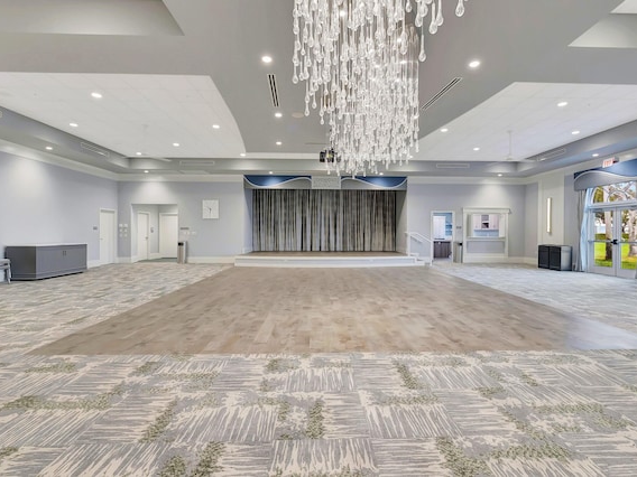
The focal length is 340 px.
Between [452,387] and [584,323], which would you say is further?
[584,323]

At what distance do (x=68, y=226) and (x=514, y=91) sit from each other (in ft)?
39.8

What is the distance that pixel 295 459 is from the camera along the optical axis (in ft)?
5.95

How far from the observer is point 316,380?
276 cm

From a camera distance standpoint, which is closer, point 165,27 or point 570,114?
point 165,27

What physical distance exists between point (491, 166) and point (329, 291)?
27.8 feet

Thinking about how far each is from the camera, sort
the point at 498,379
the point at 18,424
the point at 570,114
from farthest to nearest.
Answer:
the point at 570,114, the point at 498,379, the point at 18,424

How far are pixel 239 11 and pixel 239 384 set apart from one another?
136 inches

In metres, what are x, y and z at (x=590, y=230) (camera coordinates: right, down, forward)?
(8.55, -0.26, 10.45)

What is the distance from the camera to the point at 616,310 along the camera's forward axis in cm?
516

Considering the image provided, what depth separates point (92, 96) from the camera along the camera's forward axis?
6.25m

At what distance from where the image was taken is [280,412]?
228 centimetres

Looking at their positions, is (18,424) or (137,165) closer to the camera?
(18,424)

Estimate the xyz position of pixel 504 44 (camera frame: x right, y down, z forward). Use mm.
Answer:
(2087, -2183, 3770)

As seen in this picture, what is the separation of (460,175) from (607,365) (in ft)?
34.1

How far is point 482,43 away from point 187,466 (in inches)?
183

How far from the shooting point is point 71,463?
1829 mm

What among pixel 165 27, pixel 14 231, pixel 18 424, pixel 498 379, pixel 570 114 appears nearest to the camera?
pixel 18 424

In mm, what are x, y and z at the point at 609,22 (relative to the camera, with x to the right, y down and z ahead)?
(3359, -2488, 3830)

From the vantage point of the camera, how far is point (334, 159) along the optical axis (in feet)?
27.1

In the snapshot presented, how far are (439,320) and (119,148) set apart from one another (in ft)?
33.6

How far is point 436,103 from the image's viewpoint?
18.4ft

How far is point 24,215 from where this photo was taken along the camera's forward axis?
8995 mm
